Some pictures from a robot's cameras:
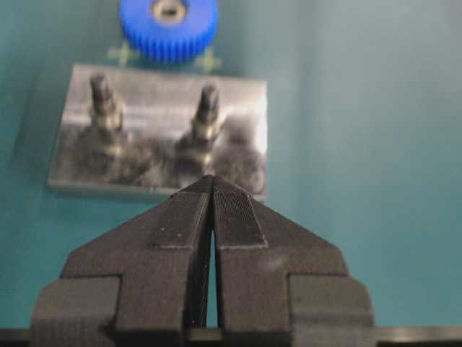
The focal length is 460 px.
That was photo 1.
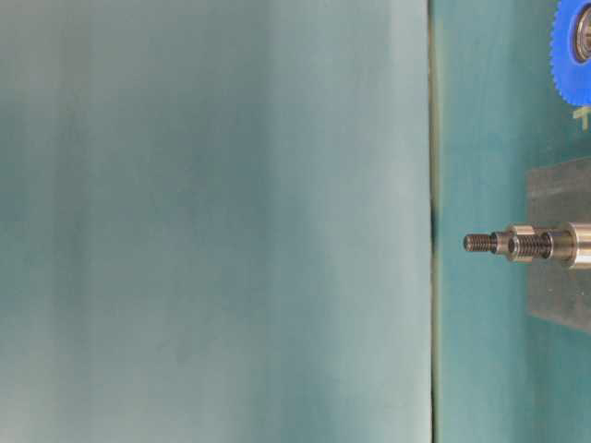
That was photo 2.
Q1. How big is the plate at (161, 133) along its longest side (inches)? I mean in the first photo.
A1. 5.8 inches

